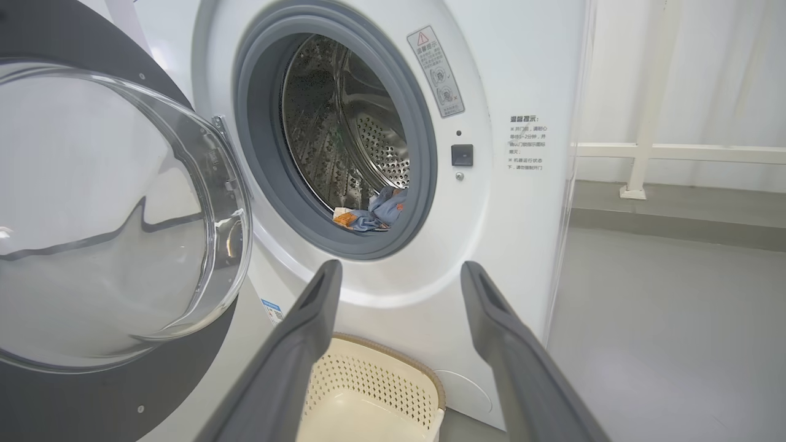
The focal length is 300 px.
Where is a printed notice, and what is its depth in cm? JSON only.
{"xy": [424, 42], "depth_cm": 26.6}
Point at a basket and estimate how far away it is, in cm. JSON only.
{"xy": [375, 393], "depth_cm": 53.8}
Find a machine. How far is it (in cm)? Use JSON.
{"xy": [364, 97], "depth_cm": 64.3}
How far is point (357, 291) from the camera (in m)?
0.495
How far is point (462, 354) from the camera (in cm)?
41.1
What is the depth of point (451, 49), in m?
0.258
